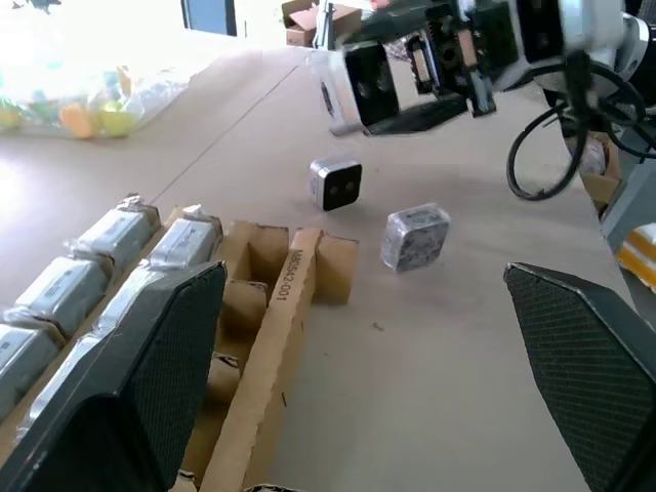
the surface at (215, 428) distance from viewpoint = 180mm
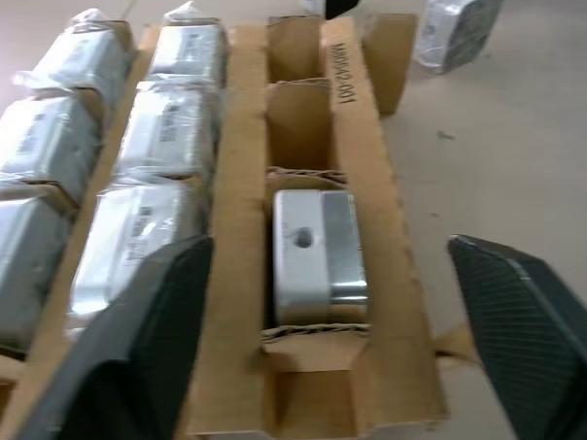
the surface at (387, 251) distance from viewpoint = 111mm
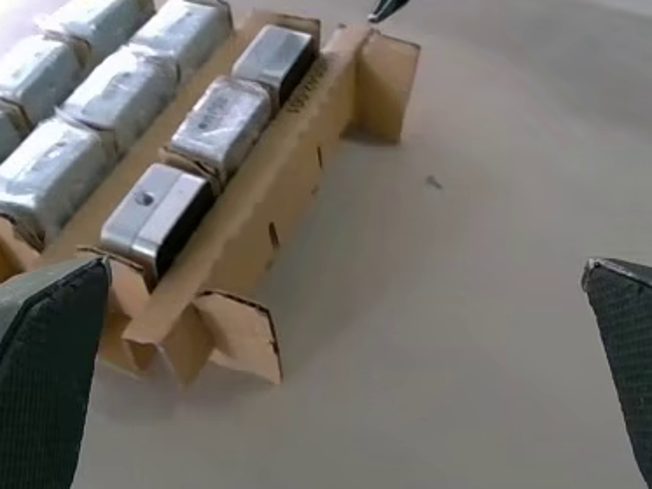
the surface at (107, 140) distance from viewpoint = 252mm
